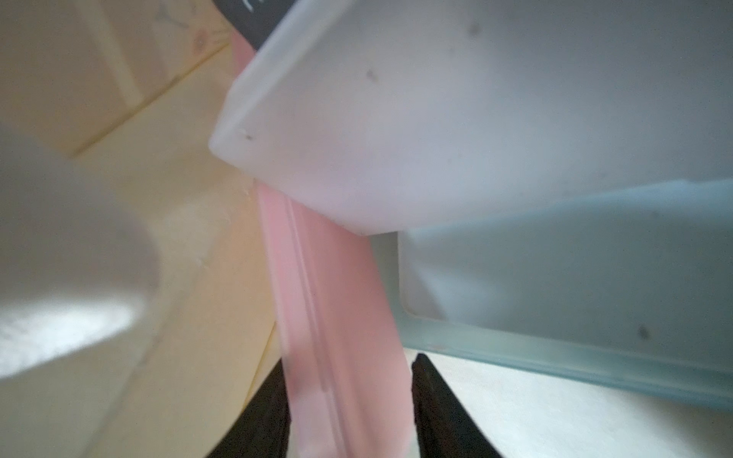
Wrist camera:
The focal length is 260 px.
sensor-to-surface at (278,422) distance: 7.4 centimeters
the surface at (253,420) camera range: 6.5 centimeters
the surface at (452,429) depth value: 6.2 centimeters
